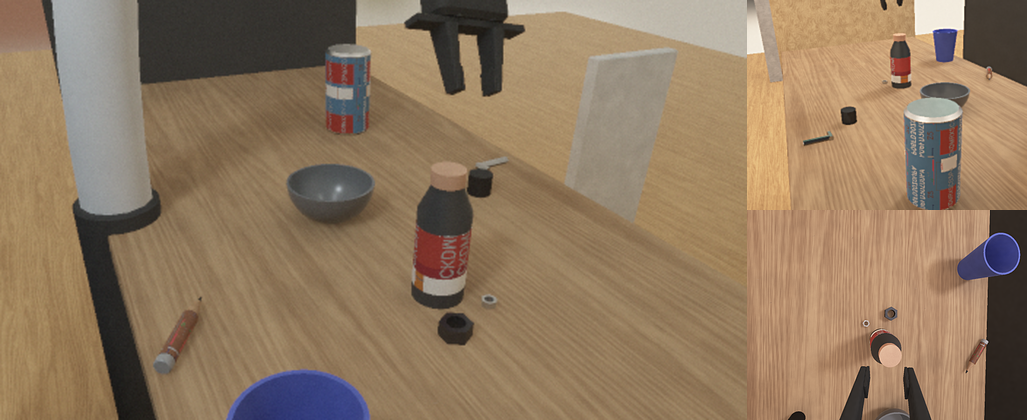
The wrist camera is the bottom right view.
- From the camera, how far is point (863, 311)?
- Close to 31.4 centimeters.
- Under 10 centimeters from the camera, the cup near (995, 256)? Reply YES or NO.
- NO
- Say the depth of point (1023, 291).
- 51.3 centimeters or so.
